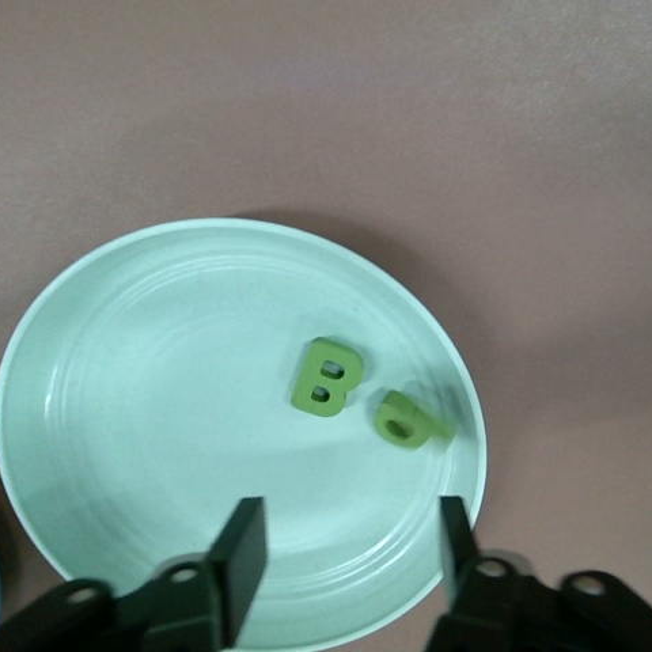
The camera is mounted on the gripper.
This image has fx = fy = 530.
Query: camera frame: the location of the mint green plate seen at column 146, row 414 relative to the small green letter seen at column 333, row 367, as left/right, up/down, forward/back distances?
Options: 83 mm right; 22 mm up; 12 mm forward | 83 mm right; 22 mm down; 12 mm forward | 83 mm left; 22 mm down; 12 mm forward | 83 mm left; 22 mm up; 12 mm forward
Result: 83 mm left; 22 mm down; 12 mm forward
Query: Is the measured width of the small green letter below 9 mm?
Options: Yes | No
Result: No
